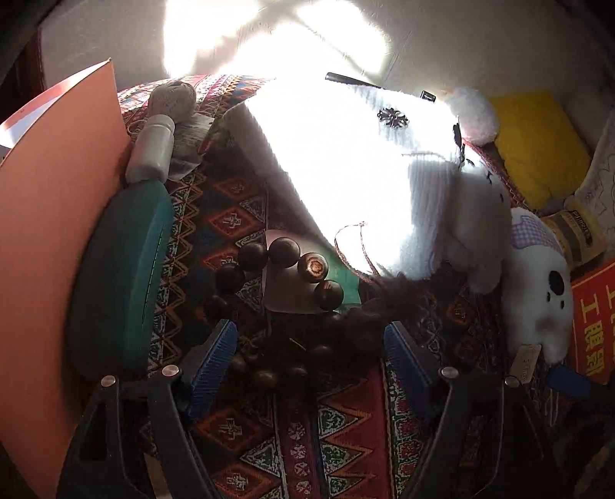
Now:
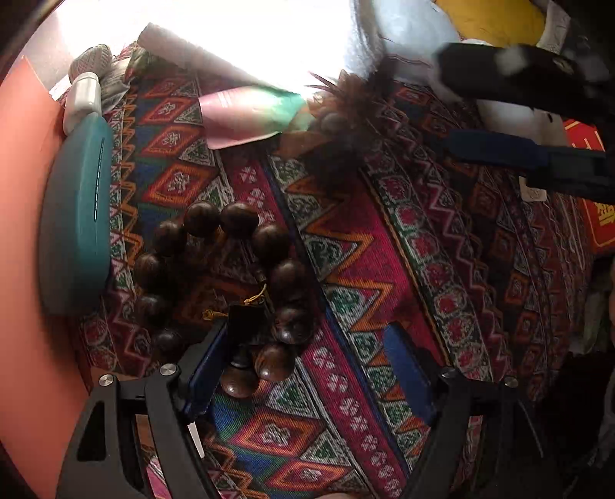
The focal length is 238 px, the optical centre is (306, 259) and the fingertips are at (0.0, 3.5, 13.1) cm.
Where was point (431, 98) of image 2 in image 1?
[463, 282]
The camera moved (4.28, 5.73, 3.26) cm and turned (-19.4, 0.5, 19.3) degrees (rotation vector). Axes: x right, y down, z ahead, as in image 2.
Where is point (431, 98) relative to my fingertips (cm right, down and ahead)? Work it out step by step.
Same point in image 1: (463, 282)
Lens distortion: too large to triangulate
Depth by eye ~ 16.4 cm
Right of the camera ~ 11.8 cm
Down from the camera ~ -15.4 cm
From the fingertips = (right, down, depth) - fingertips = (11.8, -15.4, 16.4) - (0.0, 3.5, 13.1) = (11.8, -18.9, 3.3) cm
Is that point where the fingertips would close? no
